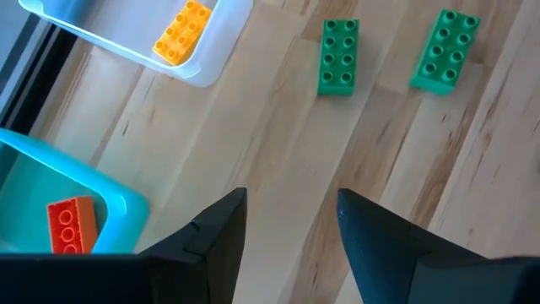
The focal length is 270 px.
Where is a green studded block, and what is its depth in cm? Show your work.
Position in the image: (437, 71)
Edges: (426, 44), (465, 59)
Span in the image = sqrt((465 - 426)^2 + (59 - 44)^2) = 42 px
Actual span: about 3.2 cm
Depth = focal length * actual span / span in the image = 270 * 3.2 / 42 = 20.6 cm
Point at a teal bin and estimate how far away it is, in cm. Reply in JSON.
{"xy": [45, 177], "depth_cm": 28.7}
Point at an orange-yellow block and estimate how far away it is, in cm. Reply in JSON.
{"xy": [175, 45], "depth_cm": 26.1}
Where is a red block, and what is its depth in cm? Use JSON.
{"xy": [70, 214], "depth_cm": 25.8}
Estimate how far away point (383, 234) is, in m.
0.071
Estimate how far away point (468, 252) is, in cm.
6.2
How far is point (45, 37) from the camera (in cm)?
29.1
